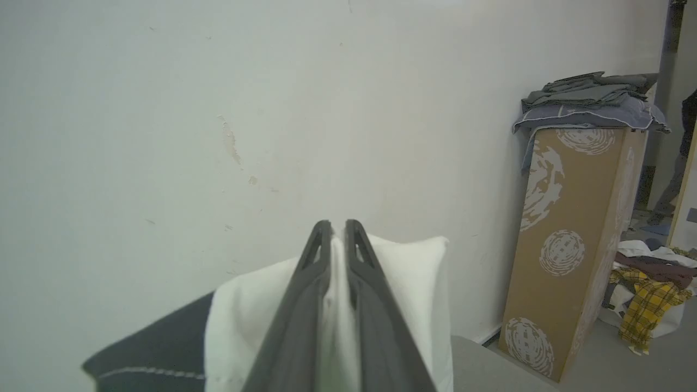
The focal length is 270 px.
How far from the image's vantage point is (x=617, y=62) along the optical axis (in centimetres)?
130.5

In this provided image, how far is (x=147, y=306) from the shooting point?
1.423 feet

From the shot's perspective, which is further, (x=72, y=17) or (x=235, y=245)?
(x=235, y=245)

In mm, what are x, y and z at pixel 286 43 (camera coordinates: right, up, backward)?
(-101, 255, -461)

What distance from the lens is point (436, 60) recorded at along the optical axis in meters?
0.649

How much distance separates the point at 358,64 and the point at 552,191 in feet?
2.621

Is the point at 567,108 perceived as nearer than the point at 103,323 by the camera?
No

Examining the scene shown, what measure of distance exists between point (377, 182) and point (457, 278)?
498 mm

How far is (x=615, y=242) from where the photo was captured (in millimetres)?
972

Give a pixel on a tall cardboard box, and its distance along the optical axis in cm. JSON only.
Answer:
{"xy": [572, 245], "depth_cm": 85.9}

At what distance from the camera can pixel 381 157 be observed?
0.621m

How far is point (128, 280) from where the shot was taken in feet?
1.359

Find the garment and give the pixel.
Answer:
[408,283]

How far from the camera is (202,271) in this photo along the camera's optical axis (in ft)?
1.534

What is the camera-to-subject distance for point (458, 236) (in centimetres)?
84.0

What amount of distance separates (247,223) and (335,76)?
32.7 centimetres

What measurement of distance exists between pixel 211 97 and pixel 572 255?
1.122m

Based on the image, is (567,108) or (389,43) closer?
(389,43)

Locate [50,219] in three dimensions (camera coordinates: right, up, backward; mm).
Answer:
(-406, -39, -351)
